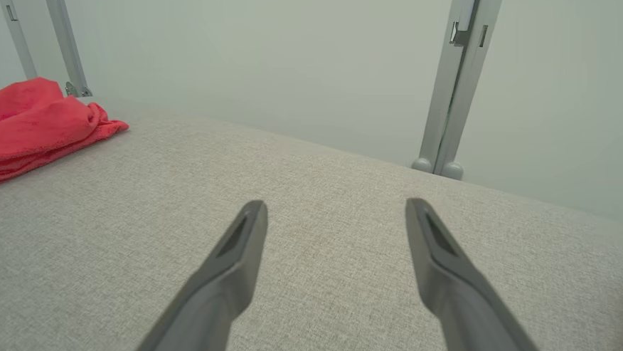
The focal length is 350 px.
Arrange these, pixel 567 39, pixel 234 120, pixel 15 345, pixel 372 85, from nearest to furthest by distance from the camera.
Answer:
1. pixel 15 345
2. pixel 567 39
3. pixel 372 85
4. pixel 234 120

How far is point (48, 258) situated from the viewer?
0.238 meters

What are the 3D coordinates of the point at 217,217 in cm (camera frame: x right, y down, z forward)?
(-7.4, 3.3, 27.9)

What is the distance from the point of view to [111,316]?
20.2 centimetres

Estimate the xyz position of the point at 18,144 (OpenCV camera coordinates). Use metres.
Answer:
(-0.258, -0.028, 0.308)

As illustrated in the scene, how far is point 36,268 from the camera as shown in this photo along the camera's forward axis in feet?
0.755

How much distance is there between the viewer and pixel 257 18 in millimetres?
651

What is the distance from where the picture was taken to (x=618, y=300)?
0.750 feet

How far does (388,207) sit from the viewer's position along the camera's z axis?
306 millimetres

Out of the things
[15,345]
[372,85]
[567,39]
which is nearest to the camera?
[15,345]

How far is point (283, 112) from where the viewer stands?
718mm

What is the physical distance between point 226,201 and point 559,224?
301 millimetres

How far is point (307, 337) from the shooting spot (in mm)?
194

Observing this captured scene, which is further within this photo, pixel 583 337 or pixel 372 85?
pixel 372 85

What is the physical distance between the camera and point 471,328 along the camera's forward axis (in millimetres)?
67

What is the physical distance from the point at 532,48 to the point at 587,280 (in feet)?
1.304

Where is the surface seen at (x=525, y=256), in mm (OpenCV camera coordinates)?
(166, 63, 261)

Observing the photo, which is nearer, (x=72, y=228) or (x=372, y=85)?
(x=72, y=228)

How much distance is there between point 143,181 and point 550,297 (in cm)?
33.6

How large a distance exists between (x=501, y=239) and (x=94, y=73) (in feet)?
3.137

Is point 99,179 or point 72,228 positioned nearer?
point 72,228

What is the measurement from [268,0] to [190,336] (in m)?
0.659

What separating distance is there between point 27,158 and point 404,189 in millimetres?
352
